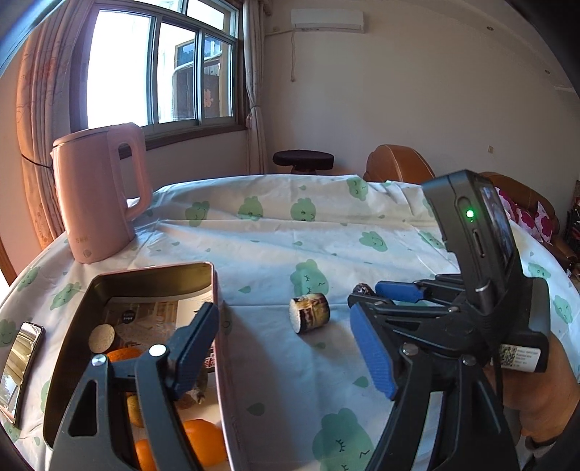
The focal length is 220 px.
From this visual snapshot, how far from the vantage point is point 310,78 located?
6.196 ft

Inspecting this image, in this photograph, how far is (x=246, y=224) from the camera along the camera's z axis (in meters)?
0.355

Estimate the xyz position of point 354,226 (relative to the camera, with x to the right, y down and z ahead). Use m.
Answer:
(0.121, -0.037, 0.368)

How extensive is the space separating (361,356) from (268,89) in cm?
269.1

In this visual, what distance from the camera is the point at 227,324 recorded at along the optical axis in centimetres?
20.2

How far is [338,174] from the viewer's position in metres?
2.391

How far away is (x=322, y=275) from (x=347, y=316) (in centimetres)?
6.6

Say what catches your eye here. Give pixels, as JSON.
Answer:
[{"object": "phone", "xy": [18, 362]}, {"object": "window", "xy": [159, 72]}]

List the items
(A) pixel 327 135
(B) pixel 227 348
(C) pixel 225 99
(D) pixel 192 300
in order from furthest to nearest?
(A) pixel 327 135
(C) pixel 225 99
(D) pixel 192 300
(B) pixel 227 348

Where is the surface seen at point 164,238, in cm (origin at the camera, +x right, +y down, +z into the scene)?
(-19.7, -1.6, 32.9)

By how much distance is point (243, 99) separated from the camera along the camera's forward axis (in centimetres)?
189.1

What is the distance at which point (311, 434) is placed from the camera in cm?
11.3

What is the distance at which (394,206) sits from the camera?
38.6 centimetres

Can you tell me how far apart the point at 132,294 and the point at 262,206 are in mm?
256

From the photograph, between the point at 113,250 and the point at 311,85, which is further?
the point at 311,85

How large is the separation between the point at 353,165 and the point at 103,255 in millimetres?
2471

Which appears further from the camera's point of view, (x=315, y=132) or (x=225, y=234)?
(x=315, y=132)

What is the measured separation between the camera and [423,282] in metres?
0.174
